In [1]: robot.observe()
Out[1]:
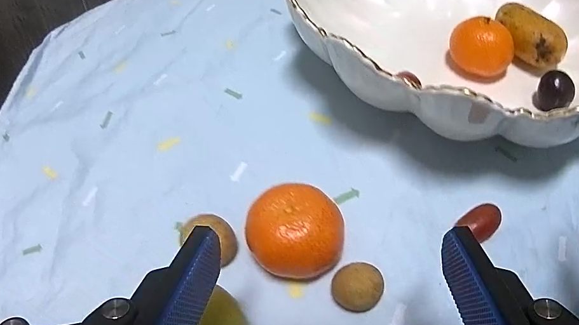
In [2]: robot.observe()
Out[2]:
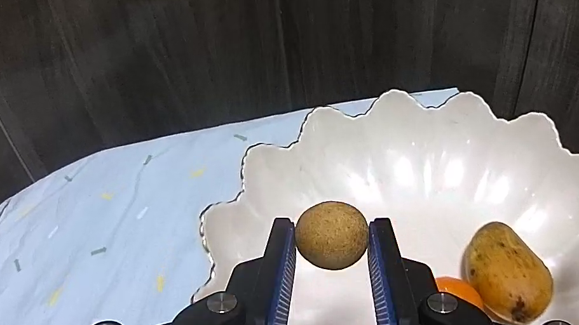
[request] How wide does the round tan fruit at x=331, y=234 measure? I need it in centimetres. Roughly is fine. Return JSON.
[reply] {"estimate_cm": 2}
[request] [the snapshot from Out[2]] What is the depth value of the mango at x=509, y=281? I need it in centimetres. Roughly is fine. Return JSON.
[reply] {"estimate_cm": 20}
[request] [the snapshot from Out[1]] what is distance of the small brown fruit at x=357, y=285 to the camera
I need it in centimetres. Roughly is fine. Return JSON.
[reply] {"estimate_cm": 16}
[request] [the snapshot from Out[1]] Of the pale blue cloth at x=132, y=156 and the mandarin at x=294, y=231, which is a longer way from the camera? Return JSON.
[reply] {"estimate": "pale blue cloth"}
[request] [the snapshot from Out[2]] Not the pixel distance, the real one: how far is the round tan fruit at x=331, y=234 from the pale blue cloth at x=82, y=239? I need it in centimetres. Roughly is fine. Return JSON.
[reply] {"estimate_cm": 28}
